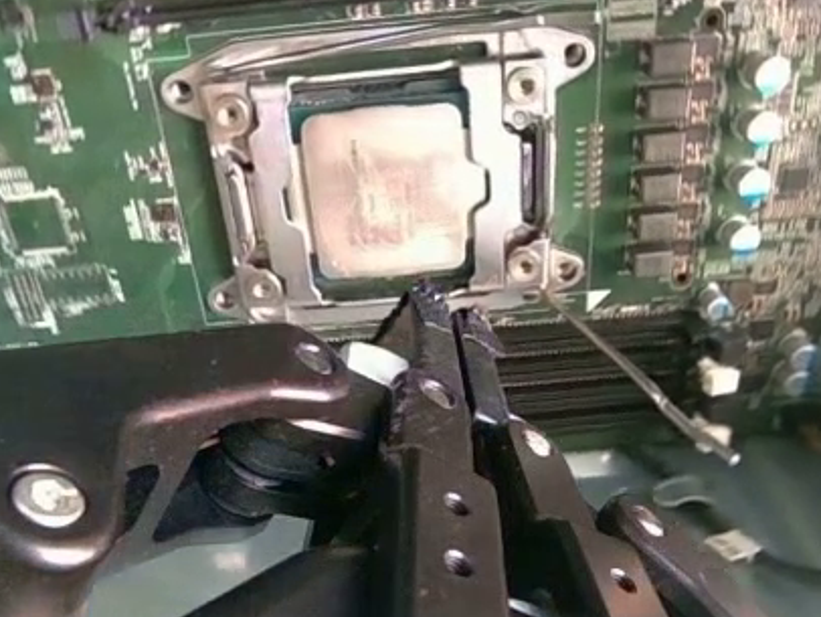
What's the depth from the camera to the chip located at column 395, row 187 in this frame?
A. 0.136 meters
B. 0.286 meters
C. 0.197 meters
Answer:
C. 0.197 meters
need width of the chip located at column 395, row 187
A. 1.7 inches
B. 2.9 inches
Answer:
A. 1.7 inches
